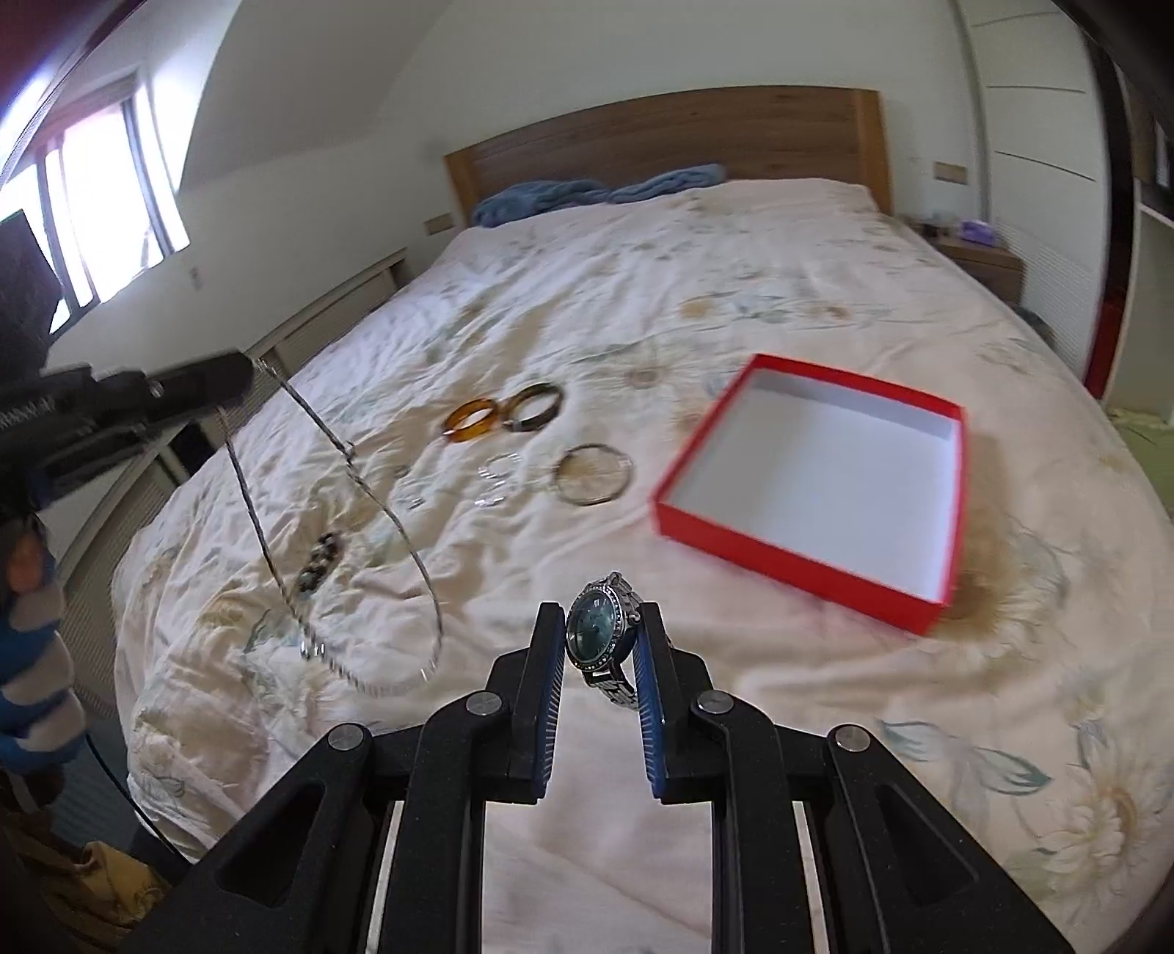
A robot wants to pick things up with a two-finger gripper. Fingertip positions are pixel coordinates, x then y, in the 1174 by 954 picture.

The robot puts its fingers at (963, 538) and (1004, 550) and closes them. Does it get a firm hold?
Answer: No

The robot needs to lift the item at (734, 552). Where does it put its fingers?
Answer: [[934, 502], [975, 518]]

